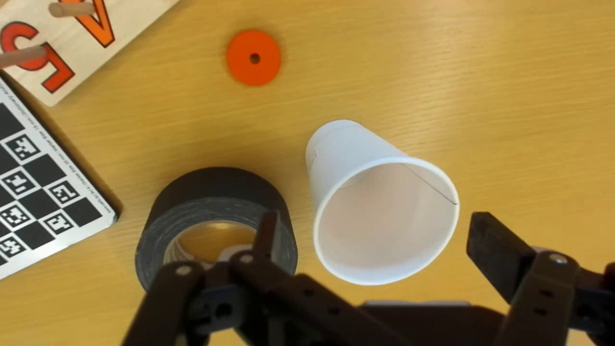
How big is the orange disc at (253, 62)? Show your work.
Real size ~ 3.6 cm
Endpoints: (253, 30), (253, 85)
Size in pixels = 85 - 30 = 55 px
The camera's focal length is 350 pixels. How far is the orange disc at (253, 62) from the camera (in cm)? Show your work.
Depth = focal length * real size / size in pixels = 350 * 3.6 / 55 = 22.9 cm
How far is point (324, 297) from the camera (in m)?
0.089
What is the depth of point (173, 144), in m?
0.269
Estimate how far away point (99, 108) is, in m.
0.248
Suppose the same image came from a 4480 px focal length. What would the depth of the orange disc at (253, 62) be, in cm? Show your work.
Depth = focal length * real size / size in pixels = 4480 * 3.6 / 55 = 293.2 cm
